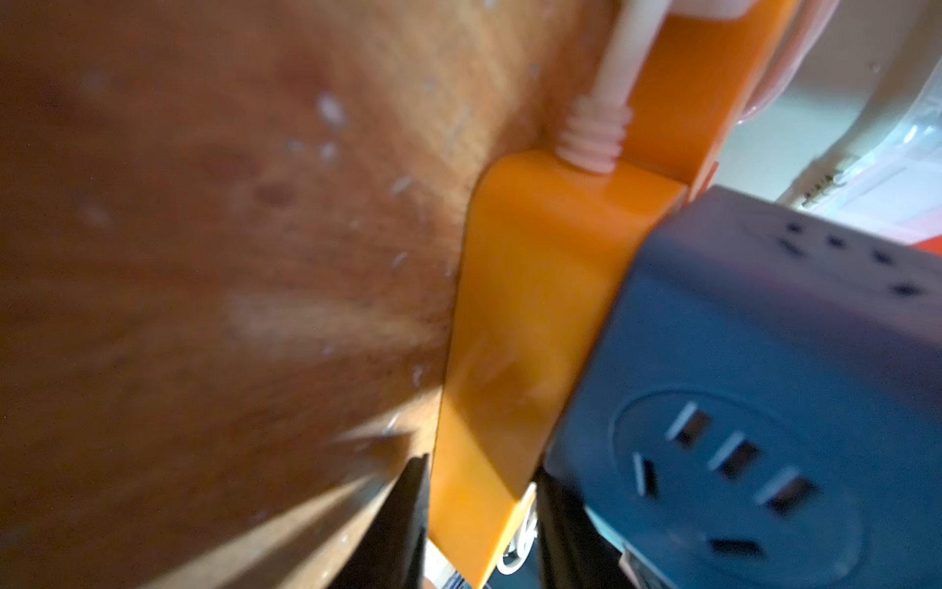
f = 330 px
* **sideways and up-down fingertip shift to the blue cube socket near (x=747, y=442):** 4 centimeters right, 4 centimeters up
